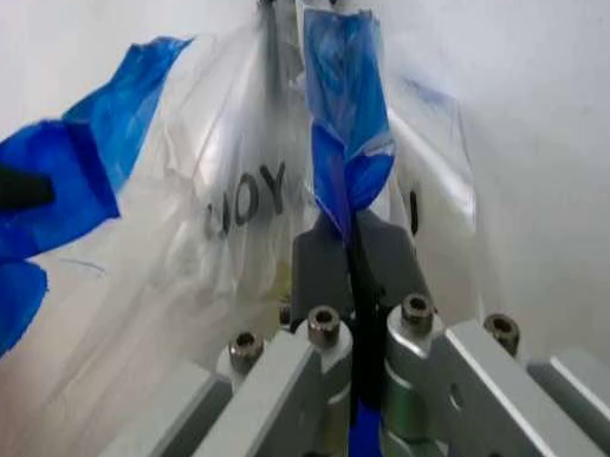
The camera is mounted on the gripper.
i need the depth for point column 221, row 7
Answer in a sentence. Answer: Seen from the camera, point column 221, row 7 lies at a depth of 395 mm.
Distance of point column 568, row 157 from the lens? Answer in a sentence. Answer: From the lens, point column 568, row 157 is about 300 mm away.
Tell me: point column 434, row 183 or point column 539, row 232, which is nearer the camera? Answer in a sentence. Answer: When point column 434, row 183 and point column 539, row 232 are compared by distance to the camera, the closer is point column 434, row 183.
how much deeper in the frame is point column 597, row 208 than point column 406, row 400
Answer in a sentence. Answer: The depth gap between point column 406, row 400 and the farther point column 597, row 208 is 209 mm.
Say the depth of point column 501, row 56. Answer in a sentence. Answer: In this image, the depth of point column 501, row 56 is roughly 301 mm.
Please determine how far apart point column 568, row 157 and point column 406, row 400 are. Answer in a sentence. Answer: A straight line from point column 568, row 157 to point column 406, row 400 would be 287 mm long.
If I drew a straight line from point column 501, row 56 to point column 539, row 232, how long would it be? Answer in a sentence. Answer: The estimated distance from point column 539, row 232 to point column 501, row 56 is 115 mm.
